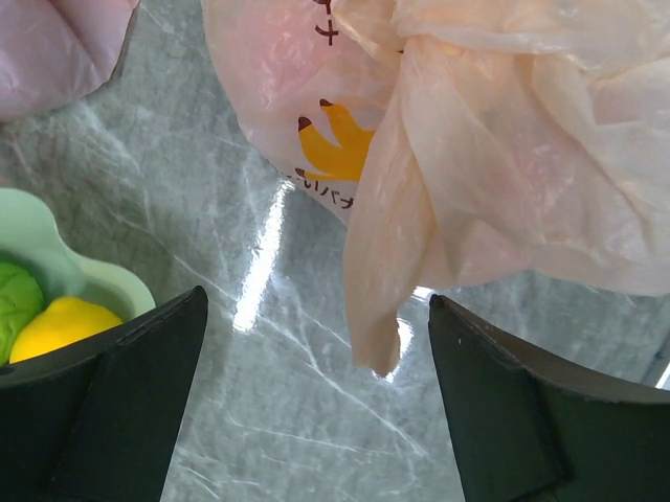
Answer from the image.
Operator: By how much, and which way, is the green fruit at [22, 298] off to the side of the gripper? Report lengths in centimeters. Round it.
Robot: 19 to the left
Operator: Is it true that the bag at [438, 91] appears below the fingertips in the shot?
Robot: no
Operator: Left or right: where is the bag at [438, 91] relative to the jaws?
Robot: right
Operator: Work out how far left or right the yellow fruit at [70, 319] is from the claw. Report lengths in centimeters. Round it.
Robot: 15 to the left
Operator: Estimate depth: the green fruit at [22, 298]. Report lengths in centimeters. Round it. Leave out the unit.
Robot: 25
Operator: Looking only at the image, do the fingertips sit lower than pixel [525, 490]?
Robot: no
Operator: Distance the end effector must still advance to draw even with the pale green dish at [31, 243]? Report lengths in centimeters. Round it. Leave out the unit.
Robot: 8
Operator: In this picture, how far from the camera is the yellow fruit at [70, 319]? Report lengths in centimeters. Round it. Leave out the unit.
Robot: 24
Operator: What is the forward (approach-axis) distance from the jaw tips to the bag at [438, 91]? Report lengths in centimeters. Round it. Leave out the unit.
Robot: 2
